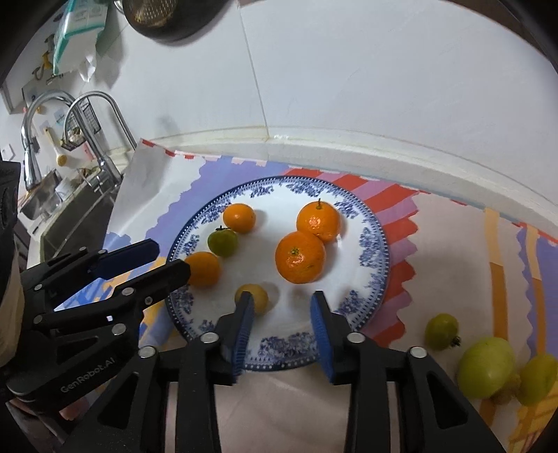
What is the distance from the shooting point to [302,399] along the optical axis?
0.120 meters

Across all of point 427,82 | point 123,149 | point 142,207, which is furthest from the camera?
point 123,149

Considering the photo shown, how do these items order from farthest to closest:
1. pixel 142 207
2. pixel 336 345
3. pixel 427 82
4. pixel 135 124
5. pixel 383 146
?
1. pixel 135 124
2. pixel 142 207
3. pixel 383 146
4. pixel 427 82
5. pixel 336 345

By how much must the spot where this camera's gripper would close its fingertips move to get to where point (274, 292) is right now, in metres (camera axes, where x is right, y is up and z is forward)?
(-0.008, -0.008, 0.049)

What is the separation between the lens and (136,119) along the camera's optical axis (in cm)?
36.8

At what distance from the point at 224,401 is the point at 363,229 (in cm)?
19.2

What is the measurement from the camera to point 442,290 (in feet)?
0.488

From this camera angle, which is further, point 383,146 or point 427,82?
point 383,146

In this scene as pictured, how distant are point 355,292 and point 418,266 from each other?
0.072 m

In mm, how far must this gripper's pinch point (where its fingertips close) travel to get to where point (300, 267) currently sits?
35

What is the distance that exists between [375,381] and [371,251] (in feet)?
0.450

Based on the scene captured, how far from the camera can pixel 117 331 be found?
0.068 m

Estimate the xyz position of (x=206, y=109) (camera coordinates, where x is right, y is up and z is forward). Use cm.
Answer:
(-12.4, 21.1, 28.8)

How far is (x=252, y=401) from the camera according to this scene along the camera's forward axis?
122mm

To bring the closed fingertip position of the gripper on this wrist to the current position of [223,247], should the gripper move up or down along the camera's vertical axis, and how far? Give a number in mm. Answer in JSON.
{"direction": "up", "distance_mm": 29}

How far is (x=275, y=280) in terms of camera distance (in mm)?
185

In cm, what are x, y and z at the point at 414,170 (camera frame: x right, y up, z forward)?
(15.4, 8.0, 20.8)

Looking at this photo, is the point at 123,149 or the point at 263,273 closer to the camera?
the point at 263,273

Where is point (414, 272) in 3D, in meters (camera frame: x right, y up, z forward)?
(0.119, -0.030, 0.167)

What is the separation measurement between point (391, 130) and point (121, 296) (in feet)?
0.934

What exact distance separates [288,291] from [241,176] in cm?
18.8

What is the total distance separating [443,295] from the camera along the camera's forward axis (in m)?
0.146

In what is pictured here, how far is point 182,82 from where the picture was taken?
0.254 meters

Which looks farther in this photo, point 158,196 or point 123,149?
point 123,149

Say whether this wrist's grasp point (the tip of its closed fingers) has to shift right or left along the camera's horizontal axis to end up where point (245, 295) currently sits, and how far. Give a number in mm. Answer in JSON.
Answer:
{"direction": "left", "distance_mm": 22}

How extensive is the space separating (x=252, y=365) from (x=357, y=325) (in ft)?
0.261

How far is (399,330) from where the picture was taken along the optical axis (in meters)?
0.138
